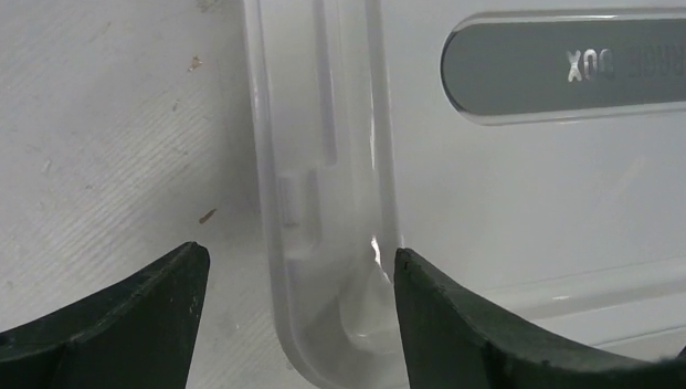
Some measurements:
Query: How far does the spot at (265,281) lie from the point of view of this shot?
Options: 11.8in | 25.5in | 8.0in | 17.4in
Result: 11.8in
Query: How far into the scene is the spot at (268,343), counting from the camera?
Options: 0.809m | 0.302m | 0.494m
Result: 0.302m
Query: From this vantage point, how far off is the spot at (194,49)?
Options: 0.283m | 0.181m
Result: 0.283m
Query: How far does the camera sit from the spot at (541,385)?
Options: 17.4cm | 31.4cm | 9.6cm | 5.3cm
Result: 5.3cm
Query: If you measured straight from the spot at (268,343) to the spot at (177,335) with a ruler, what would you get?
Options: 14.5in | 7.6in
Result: 7.6in
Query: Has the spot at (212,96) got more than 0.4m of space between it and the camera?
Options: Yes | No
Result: No
